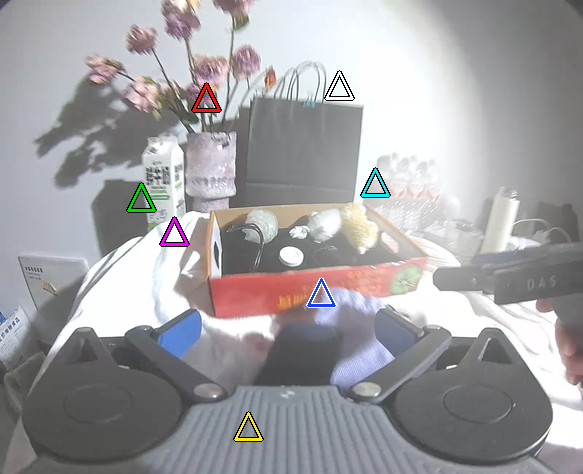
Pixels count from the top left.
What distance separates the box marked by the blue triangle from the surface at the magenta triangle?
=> 25.8 cm
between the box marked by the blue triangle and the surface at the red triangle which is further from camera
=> The surface at the red triangle
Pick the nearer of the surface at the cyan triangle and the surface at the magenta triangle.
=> The surface at the magenta triangle
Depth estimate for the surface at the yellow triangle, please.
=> 4.7 cm
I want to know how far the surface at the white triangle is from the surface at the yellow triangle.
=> 71.8 cm
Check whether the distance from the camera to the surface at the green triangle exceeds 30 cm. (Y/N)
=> Y
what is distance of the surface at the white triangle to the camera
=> 59.9 cm
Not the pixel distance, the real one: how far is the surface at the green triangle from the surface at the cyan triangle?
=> 65.0 cm
